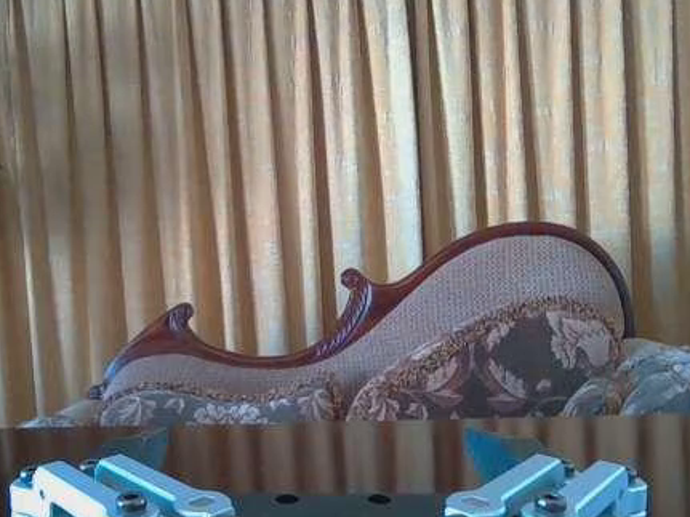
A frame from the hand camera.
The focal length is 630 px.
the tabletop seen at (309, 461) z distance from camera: 63 cm
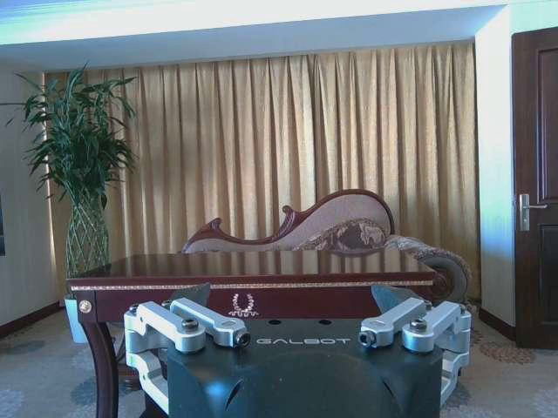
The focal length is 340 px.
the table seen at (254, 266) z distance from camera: 119 cm
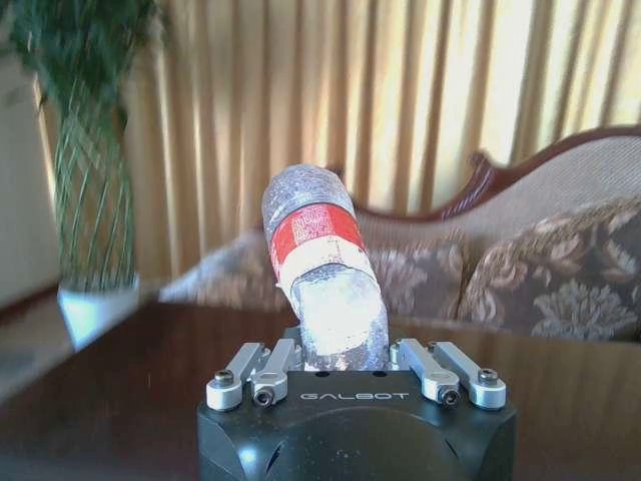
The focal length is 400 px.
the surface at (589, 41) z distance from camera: 184 cm
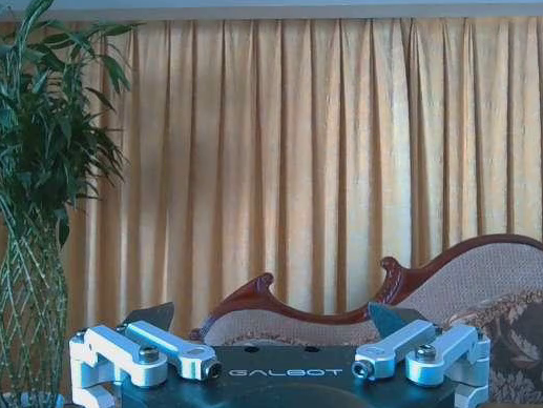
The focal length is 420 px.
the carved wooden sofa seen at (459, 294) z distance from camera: 179 cm
